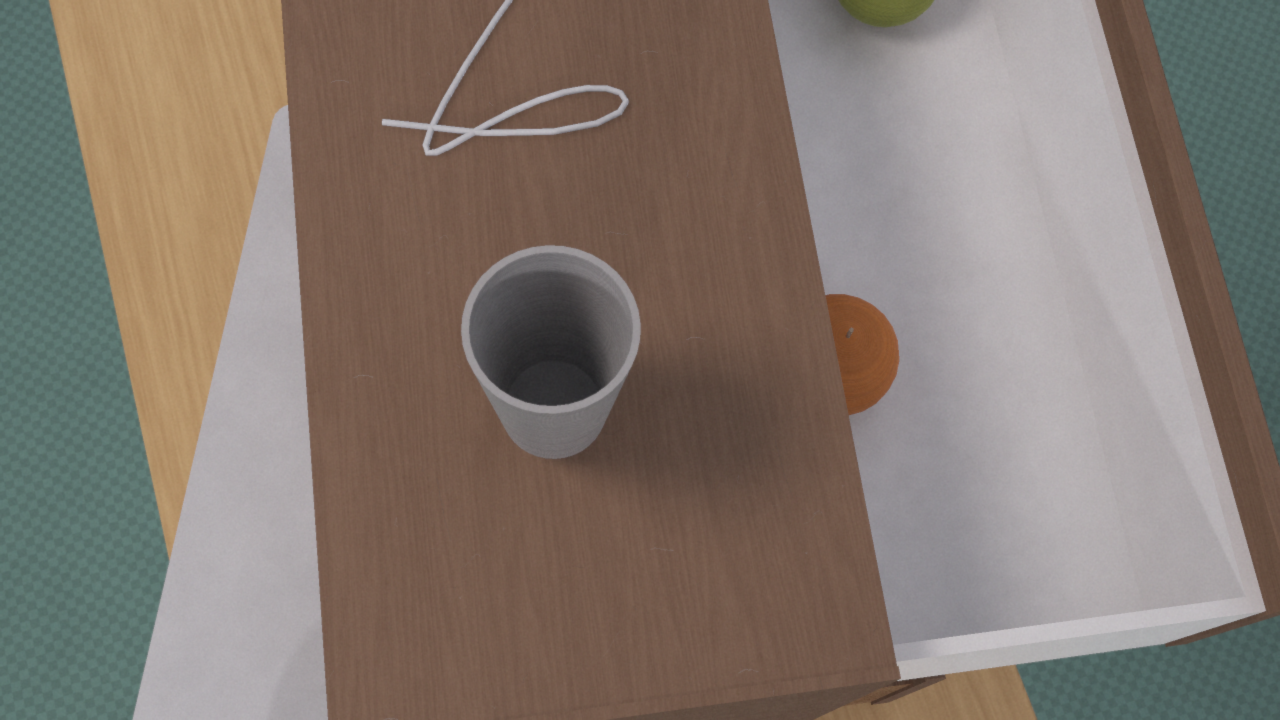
What's the distance to the cup at x=551, y=345 from the camera position, in mm? Return JSON.
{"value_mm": 639}
Checking: how far is the surface at x=1257, y=496 from my camera right now, in mm? Return JSON.
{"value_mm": 670}
Not the pixel distance, the real one: how far is the surface at x=1257, y=496 from the cup at x=551, y=345, in mm? Return JSON.
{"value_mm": 348}
